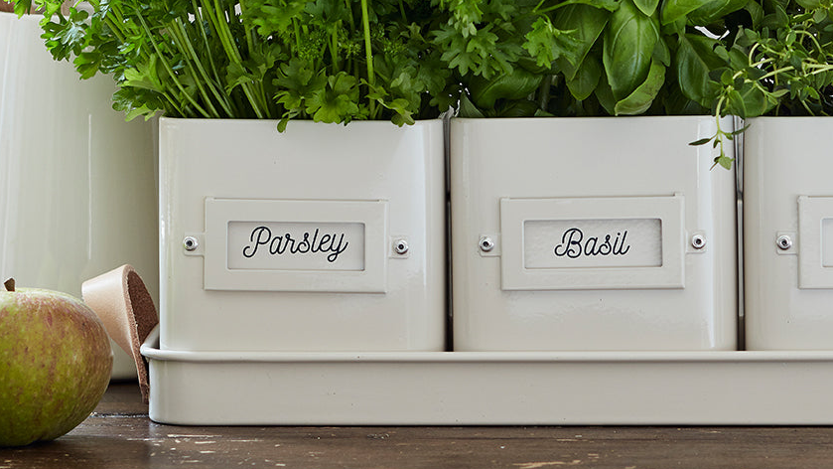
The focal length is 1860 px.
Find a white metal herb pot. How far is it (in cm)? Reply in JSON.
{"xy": [302, 236], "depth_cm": 77.3}
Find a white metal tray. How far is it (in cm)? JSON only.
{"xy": [594, 388], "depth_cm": 77.4}
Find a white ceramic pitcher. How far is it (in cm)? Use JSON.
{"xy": [36, 165], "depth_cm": 86.6}
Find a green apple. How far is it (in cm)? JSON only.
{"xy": [13, 362], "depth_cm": 72.9}
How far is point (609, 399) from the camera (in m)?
0.775
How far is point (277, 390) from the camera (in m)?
0.778
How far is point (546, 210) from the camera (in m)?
0.770
